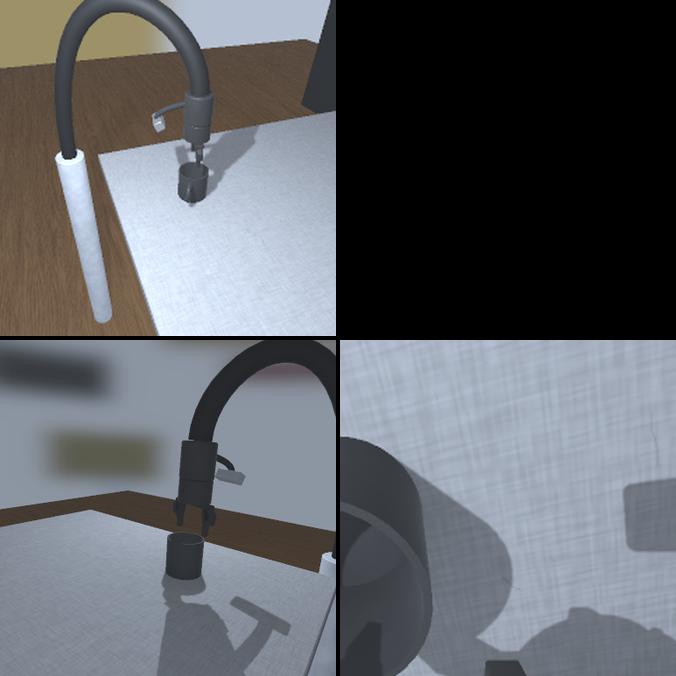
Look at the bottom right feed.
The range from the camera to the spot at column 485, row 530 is 22.8cm.
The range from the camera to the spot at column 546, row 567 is 24.4cm.
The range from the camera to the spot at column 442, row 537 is 22.4cm.
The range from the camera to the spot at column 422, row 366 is 19.3cm.
